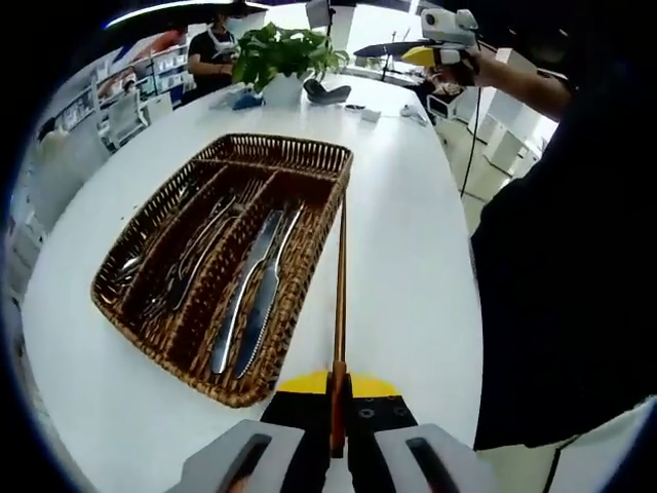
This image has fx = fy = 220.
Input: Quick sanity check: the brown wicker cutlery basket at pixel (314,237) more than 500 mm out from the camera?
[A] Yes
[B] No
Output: [B]
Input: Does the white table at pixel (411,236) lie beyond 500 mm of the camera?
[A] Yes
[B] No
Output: [B]
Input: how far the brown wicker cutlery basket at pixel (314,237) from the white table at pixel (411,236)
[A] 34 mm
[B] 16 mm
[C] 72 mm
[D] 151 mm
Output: [D]
